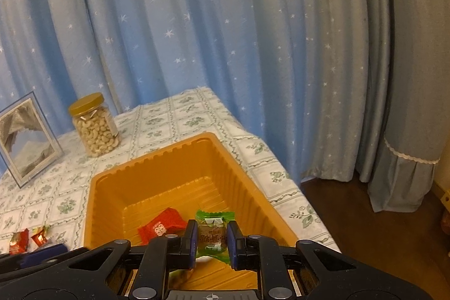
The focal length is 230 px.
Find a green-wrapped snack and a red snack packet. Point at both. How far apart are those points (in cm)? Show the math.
Green-wrapped snack: pixel (212, 229), depth: about 13.0 cm
Red snack packet: pixel (163, 227), depth: about 28.6 cm
Gap across the image: about 7.3 cm
Depth gap = 28.6 - 13.0 = 15.6 cm
Straight-line distance = sqrt(gap across the image^2 + depth gap^2) = sqrt(7.3^2 + 15.6^2) = 17.2 cm
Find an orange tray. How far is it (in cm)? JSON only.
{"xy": [237, 169], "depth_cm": 28.5}
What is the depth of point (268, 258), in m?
0.078
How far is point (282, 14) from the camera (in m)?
0.649
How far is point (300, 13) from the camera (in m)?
0.715
